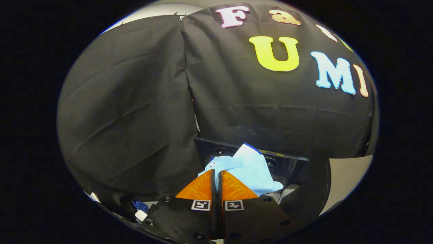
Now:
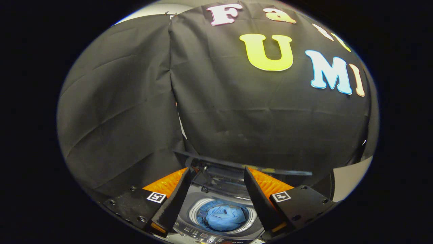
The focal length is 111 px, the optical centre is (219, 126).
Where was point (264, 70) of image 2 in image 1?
[272, 70]
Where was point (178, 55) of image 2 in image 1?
[193, 56]
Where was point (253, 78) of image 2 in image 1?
[263, 78]
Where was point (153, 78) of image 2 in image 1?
[170, 77]
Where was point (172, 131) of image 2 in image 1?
[187, 125]
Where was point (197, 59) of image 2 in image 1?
[211, 59]
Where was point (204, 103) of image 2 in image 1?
[218, 100]
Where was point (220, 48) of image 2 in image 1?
[231, 50]
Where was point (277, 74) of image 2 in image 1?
[285, 74]
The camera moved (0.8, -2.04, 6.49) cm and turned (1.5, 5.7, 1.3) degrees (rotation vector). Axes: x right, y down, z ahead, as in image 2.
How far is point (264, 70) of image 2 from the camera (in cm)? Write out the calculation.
Match in image 1: (272, 70)
Lens distortion: too large to triangulate
Estimated depth ≈ 52.7 cm
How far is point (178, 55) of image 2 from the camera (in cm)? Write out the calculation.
Match in image 1: (193, 56)
Lens distortion: too large to triangulate
Estimated depth ≈ 53.1 cm
